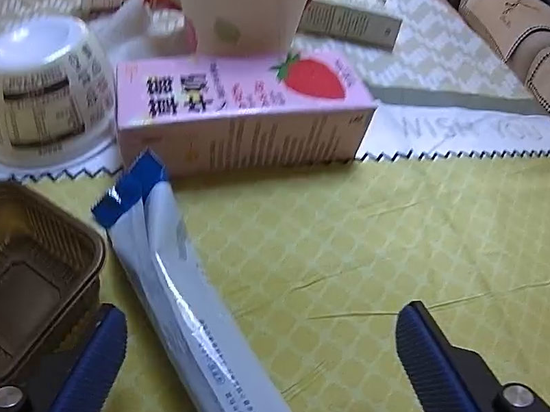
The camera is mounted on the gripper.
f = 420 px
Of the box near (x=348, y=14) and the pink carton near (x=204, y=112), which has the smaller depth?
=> The pink carton is nearer.
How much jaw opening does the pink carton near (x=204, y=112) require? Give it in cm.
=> I'd say 5.3 centimetres.
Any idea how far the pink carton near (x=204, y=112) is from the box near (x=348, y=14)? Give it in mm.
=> Straight line: 193 millimetres.
